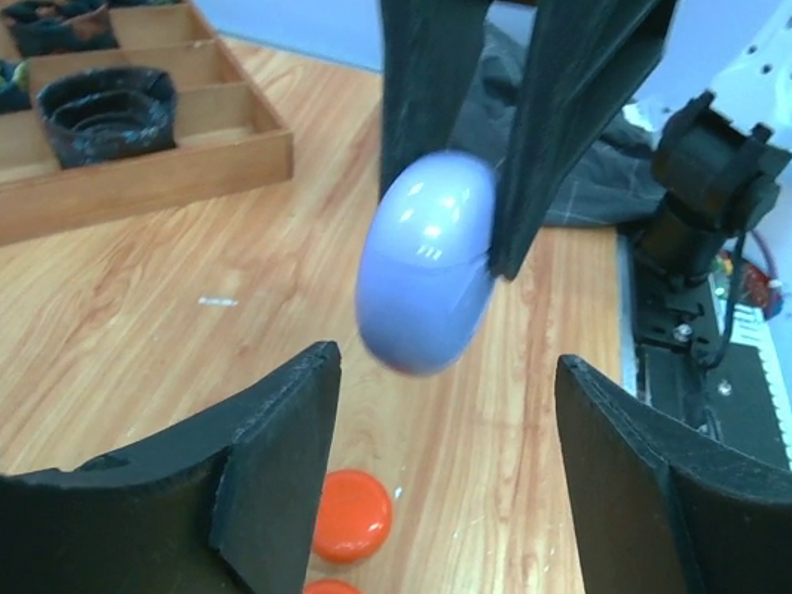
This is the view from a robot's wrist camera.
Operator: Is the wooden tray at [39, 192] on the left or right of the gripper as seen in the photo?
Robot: Left
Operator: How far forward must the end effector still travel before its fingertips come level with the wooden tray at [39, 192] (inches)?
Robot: 8.6 in
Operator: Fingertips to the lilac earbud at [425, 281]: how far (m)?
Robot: 0.047 m
